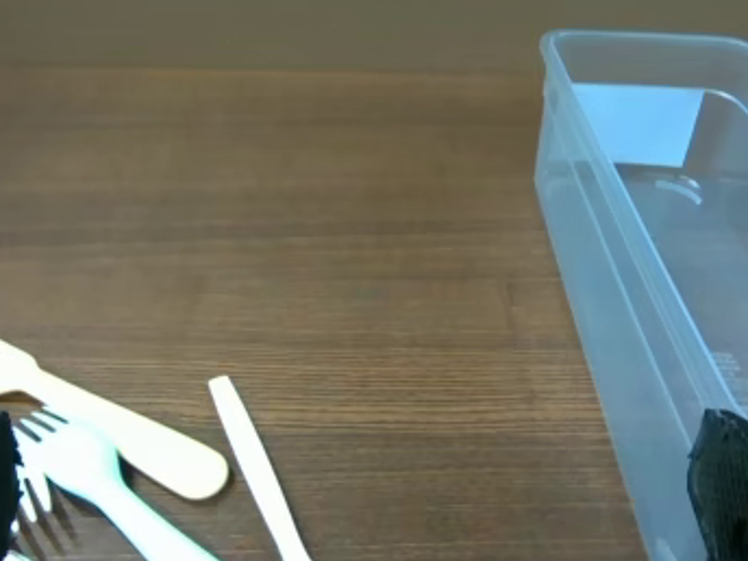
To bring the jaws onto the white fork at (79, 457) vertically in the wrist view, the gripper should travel 13 cm down.
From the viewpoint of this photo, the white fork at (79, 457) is 27 cm away.
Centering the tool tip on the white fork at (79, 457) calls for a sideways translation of 11 cm to the left.
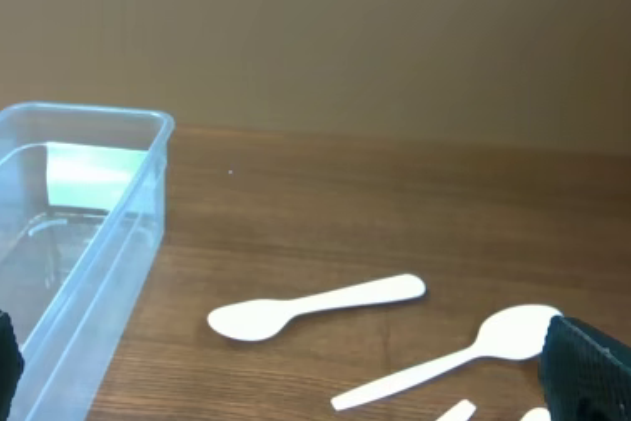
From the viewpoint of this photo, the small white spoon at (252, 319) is 35 cm away.
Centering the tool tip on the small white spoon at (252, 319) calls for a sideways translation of 2 cm to the left.
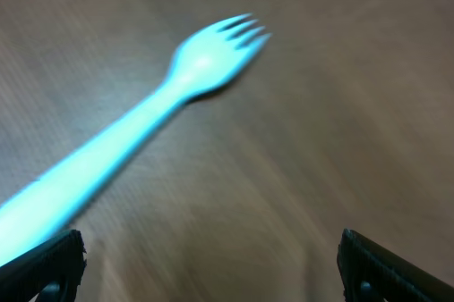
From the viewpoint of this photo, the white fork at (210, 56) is 14 cm away.
